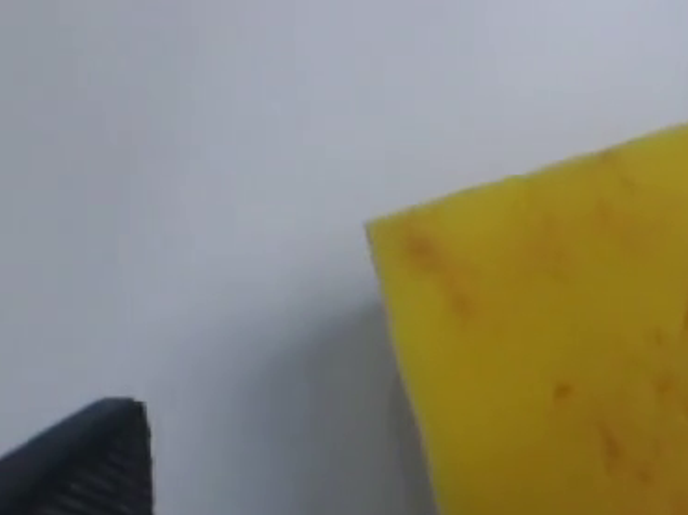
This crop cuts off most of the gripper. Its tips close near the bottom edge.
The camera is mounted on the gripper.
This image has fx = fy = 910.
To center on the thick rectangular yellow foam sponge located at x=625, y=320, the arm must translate right.
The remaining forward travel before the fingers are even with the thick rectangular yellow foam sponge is 5.8 centimeters.
